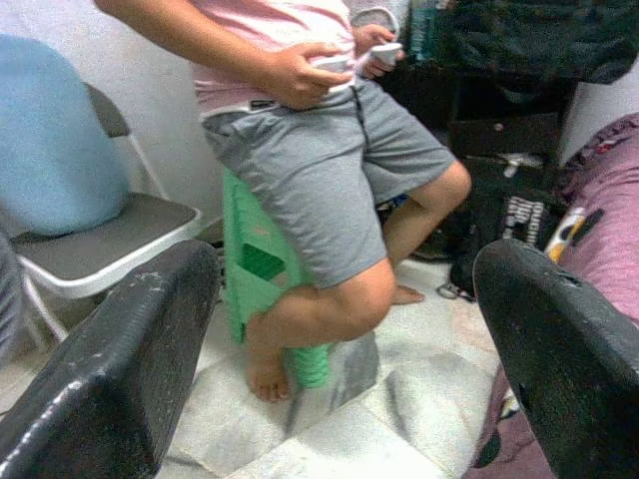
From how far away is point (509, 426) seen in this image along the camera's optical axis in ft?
2.253

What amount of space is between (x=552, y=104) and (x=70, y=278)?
123.8 cm

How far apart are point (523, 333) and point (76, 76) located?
3.887 feet

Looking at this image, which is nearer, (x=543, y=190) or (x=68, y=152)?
(x=68, y=152)

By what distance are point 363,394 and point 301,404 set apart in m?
0.160

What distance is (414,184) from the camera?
92.4 cm

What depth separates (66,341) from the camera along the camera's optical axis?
0.061 m

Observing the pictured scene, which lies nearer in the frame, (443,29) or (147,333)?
(147,333)

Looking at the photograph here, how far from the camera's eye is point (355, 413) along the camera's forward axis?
98.6 cm

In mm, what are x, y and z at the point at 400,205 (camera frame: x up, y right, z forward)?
(94, 202, 1053)

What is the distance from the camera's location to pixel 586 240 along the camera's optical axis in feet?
2.908

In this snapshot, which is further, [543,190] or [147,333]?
[543,190]

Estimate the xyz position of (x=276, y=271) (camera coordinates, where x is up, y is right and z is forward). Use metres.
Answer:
(-0.075, -0.114, 0.987)

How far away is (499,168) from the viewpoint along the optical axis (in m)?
1.186

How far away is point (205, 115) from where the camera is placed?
781 millimetres

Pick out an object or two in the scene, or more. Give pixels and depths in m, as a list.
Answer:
- folding chair (99, 239): 0.945 m

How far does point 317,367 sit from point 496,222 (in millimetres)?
676

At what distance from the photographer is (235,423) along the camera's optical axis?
96.2 centimetres
